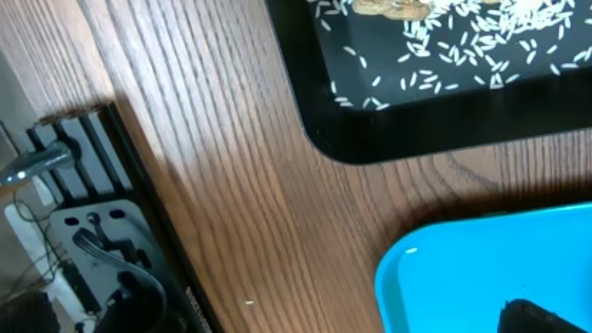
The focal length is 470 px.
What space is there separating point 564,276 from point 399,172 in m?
0.12

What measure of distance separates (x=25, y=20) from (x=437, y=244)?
0.27m

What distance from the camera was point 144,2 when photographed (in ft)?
0.79

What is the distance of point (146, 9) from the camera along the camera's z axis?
0.24 m

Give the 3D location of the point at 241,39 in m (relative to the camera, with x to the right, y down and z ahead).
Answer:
(-0.029, -0.066, 0.241)

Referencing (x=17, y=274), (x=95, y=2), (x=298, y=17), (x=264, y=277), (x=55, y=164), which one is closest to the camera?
(x=298, y=17)

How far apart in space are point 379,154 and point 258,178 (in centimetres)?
8.9

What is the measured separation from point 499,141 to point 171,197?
199 millimetres

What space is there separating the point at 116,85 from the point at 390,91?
6.15 inches

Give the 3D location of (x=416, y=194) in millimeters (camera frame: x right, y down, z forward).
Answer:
(68, 16, 270)

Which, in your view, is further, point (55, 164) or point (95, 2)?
point (55, 164)

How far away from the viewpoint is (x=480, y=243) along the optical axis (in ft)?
0.90

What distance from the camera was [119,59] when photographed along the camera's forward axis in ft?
0.85

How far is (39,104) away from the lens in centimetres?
28.3

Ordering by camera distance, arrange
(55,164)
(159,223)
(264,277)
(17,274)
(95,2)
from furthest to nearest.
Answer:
1. (17,274)
2. (264,277)
3. (159,223)
4. (55,164)
5. (95,2)

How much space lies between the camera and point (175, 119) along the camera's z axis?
27.3cm

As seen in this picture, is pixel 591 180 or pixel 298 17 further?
pixel 591 180

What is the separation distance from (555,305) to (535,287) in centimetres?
1.8

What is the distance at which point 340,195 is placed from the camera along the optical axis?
27.9 cm

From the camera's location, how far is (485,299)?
0.966 feet

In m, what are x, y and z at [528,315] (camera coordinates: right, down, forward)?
(0.043, 0.028, 0.088)

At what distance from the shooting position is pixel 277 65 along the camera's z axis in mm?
245

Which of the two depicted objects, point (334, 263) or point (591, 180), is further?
point (334, 263)
